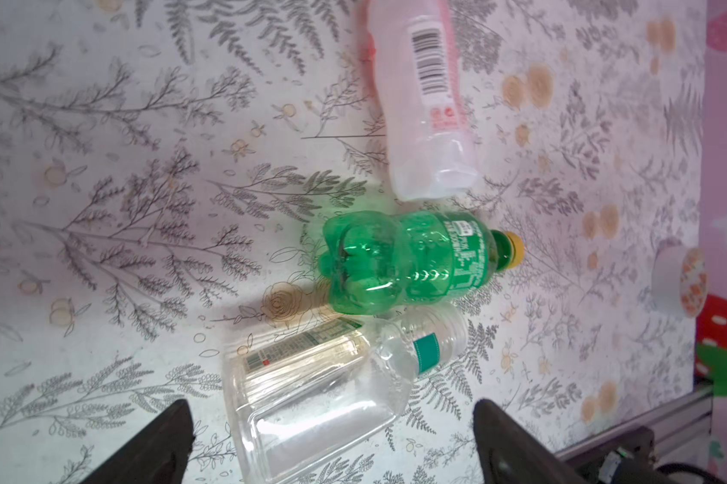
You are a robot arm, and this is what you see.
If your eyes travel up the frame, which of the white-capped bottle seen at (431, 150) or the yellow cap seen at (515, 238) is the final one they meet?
The white-capped bottle
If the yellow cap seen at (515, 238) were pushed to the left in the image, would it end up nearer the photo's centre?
Yes
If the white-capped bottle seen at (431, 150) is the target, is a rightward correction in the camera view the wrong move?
No
